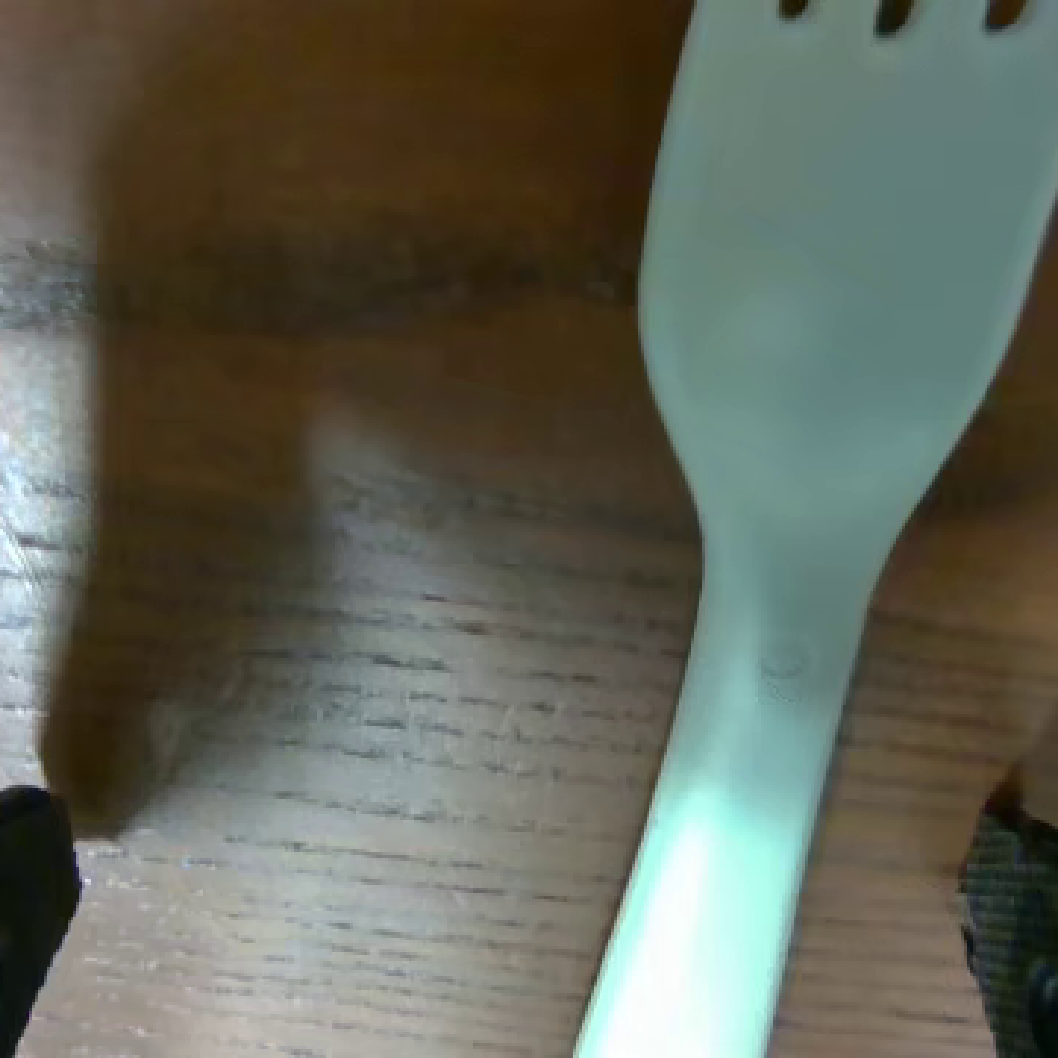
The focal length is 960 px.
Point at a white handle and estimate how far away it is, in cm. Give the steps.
Pixel: (686, 988)
Endpoints: (653, 808), (810, 844)
Size in the image = sqrt((810 - 653)^2 + (844 - 808)^2) = 161 px
Physical size: about 1.6 cm
Distance from the camera = focal length * physical size / size in the image = 960 * 1.6 / 161 = 9.5 cm
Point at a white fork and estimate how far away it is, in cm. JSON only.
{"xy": [862, 160], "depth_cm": 6.4}
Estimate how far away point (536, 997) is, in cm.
11.0
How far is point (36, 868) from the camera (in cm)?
9.1
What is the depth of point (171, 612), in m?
0.085
